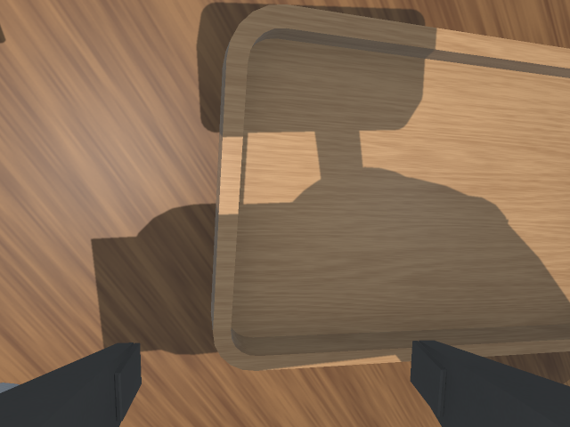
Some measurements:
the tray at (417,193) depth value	16.6 centimeters
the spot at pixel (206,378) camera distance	16.3 centimeters
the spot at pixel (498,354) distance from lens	18.4 centimeters
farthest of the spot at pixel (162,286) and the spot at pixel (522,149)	the spot at pixel (522,149)
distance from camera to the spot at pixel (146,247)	14.1 centimeters
